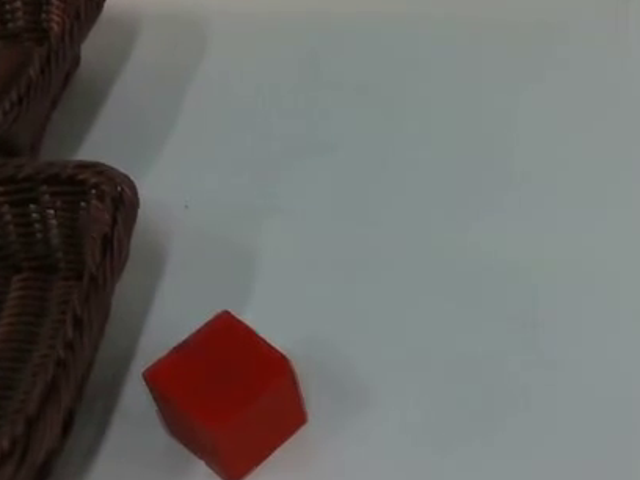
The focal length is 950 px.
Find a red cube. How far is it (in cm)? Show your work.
Location: (223, 389)
Edges: (181, 342), (276, 449)
Span in the image = √((276 − 181)² + (449 − 342)²) = 143 px
True span ≈ 6.6 cm
Depth = focal length × true span ÷ span in the image = 950 × 6.6 ÷ 143 = 43.8 cm
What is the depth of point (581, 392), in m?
0.463
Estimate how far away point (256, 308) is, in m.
0.508
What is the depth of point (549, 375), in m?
0.471
